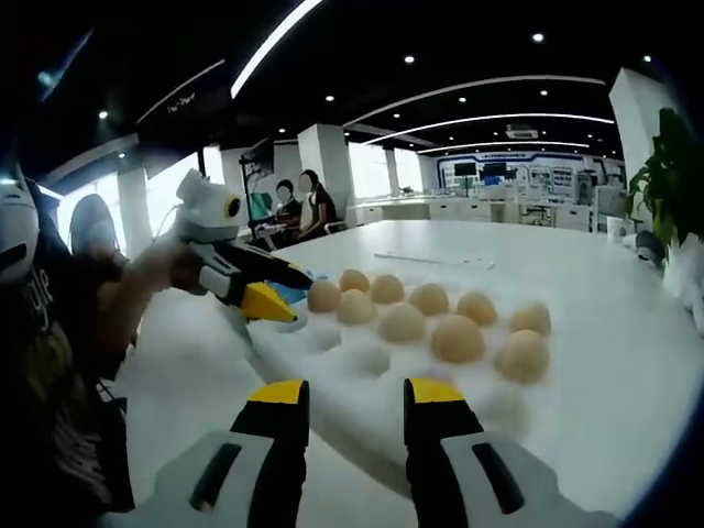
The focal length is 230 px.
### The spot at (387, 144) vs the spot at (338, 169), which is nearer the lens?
spot at (338, 169)

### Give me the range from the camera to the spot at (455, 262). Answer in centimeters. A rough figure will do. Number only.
44

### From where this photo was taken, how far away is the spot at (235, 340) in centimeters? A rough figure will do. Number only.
27

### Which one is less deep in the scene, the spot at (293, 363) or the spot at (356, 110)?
spot at (293, 363)

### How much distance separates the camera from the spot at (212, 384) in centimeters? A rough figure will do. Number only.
18

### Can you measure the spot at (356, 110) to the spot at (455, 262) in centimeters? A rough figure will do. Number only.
453

